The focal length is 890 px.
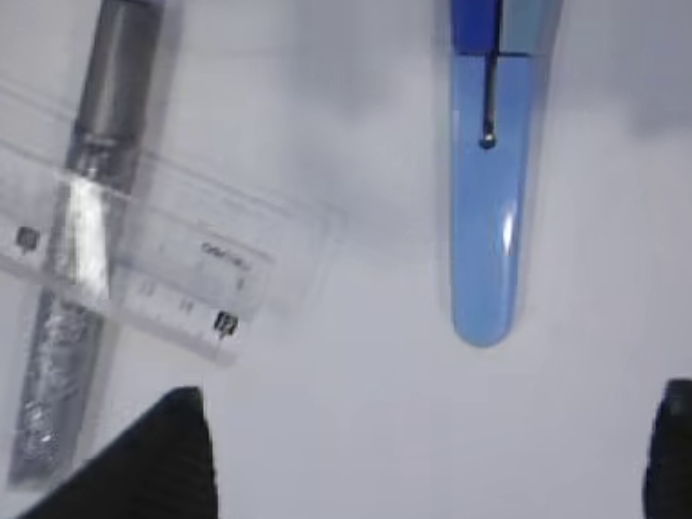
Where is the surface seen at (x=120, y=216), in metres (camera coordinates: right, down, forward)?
(-0.053, -0.010, 0.219)

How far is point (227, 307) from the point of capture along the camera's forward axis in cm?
21.2

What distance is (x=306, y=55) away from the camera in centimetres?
20.5

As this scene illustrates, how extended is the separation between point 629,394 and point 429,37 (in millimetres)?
97

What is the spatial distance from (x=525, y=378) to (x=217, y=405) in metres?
0.081

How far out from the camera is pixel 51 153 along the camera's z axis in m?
0.226

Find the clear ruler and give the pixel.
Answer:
(88, 229)

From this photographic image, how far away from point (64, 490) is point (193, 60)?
5.41 inches

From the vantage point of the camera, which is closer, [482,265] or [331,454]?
[482,265]

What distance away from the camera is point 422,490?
0.763ft

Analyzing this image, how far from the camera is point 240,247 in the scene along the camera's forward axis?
209mm

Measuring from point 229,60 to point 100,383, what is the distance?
9.5cm

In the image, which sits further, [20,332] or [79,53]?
[20,332]

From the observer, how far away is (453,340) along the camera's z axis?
0.218m

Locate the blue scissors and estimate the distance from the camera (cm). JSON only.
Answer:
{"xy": [496, 91], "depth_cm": 19.0}

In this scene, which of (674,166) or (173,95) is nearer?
(674,166)

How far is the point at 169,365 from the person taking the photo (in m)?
0.240

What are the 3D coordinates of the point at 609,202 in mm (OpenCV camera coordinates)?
(60, -13, 198)

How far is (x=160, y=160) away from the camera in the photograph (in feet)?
0.727
